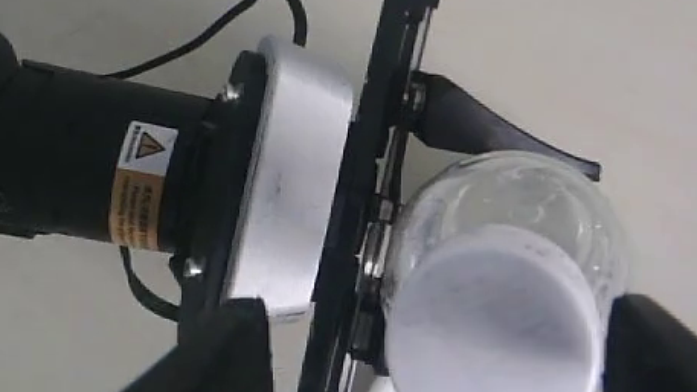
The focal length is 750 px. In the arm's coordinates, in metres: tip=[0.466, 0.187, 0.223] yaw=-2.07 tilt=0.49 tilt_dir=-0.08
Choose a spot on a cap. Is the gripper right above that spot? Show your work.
Cap: pixel (493, 340)
Going straight down, the gripper lands at: (448, 345)
Error right in the picture ~ 0.008 m
Error up in the picture ~ 0.002 m
Picture right, in the arm's axes = (cos(yaw), sin(yaw)) = (cos(-2.07), sin(-2.07)) = (-0.479, -0.878)
Picture up, in the arm's axes = (-sin(yaw), cos(yaw)) = (0.878, -0.479)
Move = error right * picture right + error up * picture up = 0.008 * (-0.479, -0.878) + 0.002 * (0.878, -0.479) = (-0.002, -0.008) m
Goal = tip + move = (0.466, 0.187) + (-0.002, -0.008) = (0.464, 0.179) m
Distance to move = sqrt((-0.002)**2 + (-0.008)**2) = 0.008 m
Lined up (within 0.02 m)? 0.008 < 0.02, so yes
